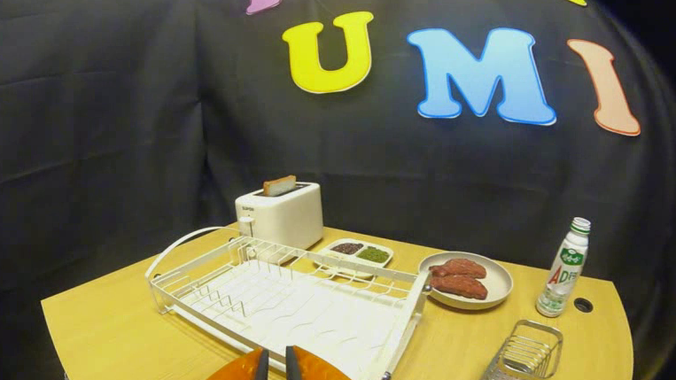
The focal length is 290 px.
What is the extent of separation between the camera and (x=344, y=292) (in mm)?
479

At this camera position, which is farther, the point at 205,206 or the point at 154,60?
the point at 205,206

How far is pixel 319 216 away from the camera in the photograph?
741 mm

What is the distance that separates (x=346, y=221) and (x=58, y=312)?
80.5cm

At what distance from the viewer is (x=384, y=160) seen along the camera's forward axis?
30.71 inches

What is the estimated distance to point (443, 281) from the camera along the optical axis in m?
0.51

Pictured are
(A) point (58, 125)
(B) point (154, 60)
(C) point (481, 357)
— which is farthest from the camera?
(B) point (154, 60)

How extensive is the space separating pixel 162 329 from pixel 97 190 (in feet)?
2.35

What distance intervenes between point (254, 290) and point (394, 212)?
1.504 ft

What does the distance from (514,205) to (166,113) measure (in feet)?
3.81

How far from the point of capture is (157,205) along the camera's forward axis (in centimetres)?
92.6

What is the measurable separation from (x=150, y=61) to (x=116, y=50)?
0.510ft

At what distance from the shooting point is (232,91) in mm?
997

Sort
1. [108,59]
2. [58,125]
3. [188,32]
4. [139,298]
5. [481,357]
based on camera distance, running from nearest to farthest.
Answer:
1. [481,357]
2. [139,298]
3. [58,125]
4. [108,59]
5. [188,32]

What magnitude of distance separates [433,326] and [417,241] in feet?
1.27

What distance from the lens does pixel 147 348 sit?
29.2 centimetres

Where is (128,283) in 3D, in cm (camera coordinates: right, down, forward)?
(-46.7, 23.1, 49.7)

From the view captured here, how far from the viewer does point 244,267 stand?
56.3 cm

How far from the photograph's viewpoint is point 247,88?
0.96m

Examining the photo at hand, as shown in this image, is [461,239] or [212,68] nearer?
[461,239]

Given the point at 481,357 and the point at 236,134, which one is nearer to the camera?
the point at 481,357

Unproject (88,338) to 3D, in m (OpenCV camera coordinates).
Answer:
(-0.394, 0.262, 0.274)

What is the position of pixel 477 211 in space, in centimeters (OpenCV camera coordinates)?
(35.5, 4.6, 67.3)
